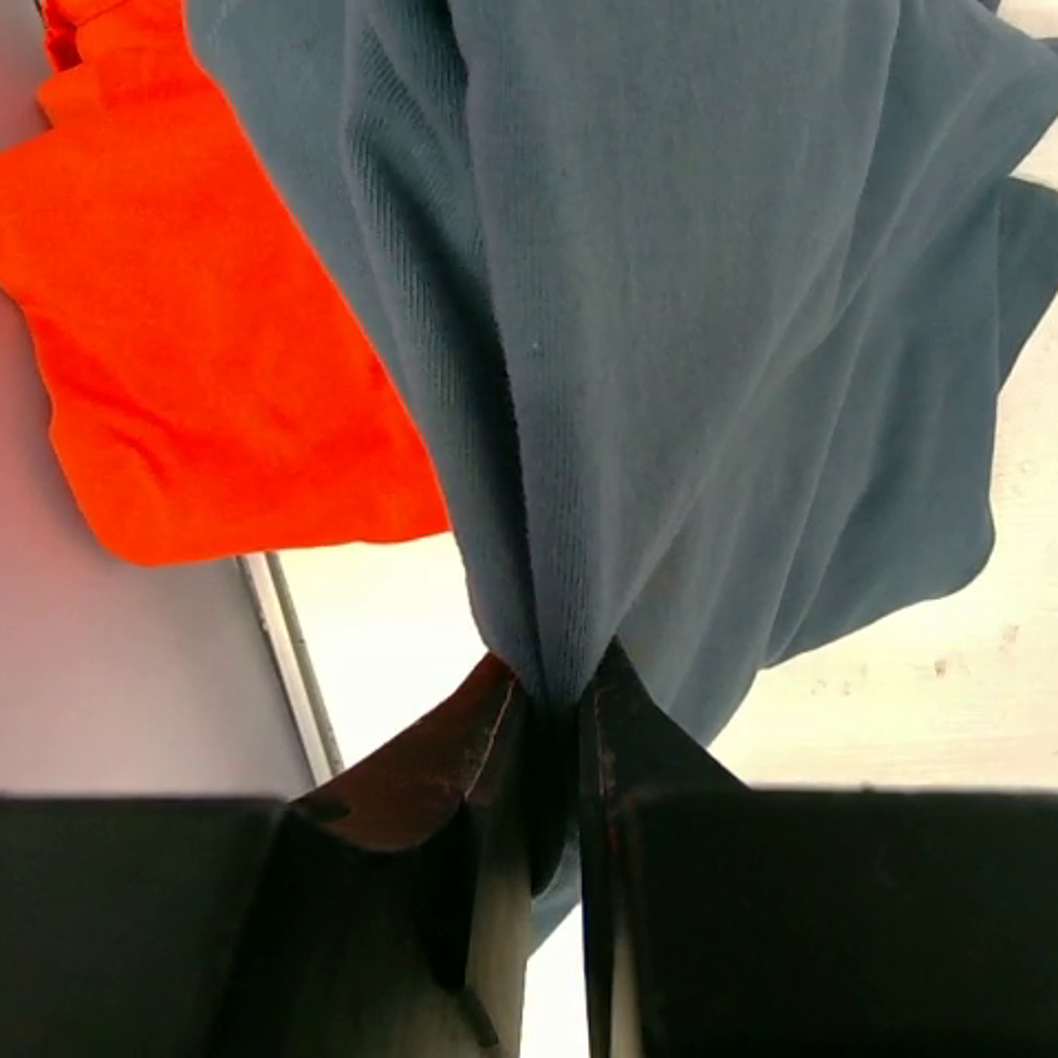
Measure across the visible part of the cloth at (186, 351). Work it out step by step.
Physical size ≈ 20.1 cm
Edges: (44, 82), (289, 546)
Size in the image = √((289 − 44)² + (546 − 82)²) = 525 px
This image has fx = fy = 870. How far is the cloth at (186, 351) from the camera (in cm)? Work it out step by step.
Distance from the camera = focal length × physical size / size in the image = 870 × 20.1 / 525 = 33.3 cm
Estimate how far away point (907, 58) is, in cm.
20.6
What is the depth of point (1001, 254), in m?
0.276
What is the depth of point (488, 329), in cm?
11.9
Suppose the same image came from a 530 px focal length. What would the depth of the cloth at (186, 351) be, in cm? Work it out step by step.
Distance from the camera = focal length × physical size / size in the image = 530 × 20.1 / 525 = 20.3 cm
